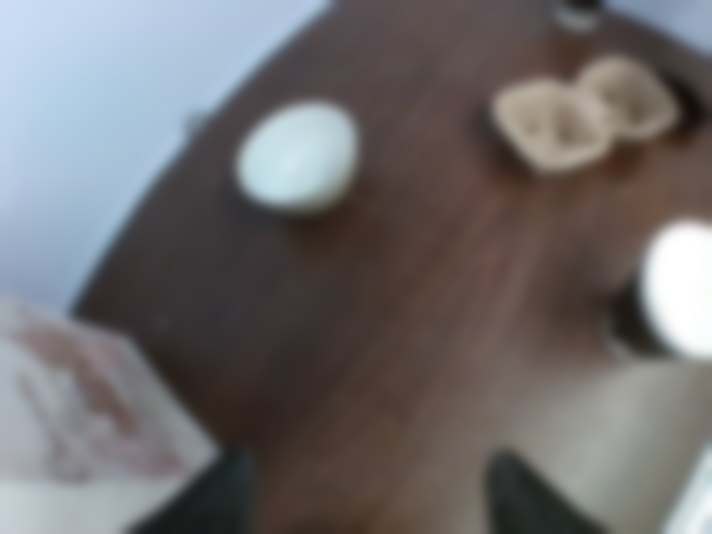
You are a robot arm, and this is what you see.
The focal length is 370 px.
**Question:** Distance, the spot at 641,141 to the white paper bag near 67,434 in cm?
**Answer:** 56.3 cm

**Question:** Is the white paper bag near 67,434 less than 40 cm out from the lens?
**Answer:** Yes

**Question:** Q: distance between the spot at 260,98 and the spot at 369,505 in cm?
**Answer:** 49.7 cm

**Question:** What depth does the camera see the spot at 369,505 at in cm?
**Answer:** 26.8 cm

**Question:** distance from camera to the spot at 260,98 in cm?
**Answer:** 46.2 cm

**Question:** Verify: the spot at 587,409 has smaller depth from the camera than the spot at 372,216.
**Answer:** Yes

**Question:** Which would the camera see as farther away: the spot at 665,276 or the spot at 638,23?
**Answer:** The spot at 638,23

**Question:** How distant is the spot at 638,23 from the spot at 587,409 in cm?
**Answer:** 56.8 cm

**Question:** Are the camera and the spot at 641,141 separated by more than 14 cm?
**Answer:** Yes

